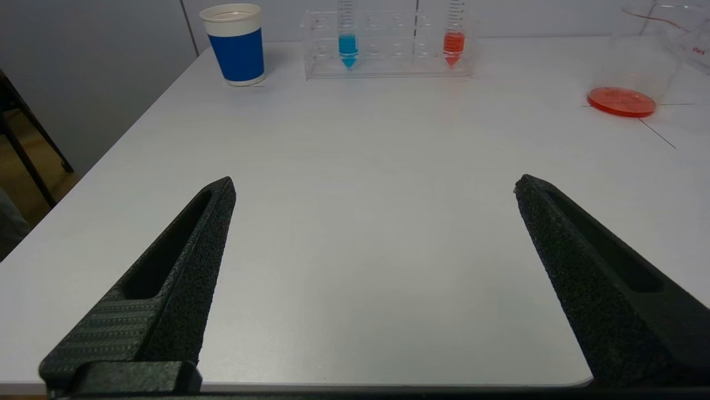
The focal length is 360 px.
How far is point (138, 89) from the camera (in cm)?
76.4
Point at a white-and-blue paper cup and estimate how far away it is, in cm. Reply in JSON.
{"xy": [233, 20], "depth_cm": 44.2}
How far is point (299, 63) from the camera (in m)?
0.565
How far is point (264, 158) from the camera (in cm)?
37.1
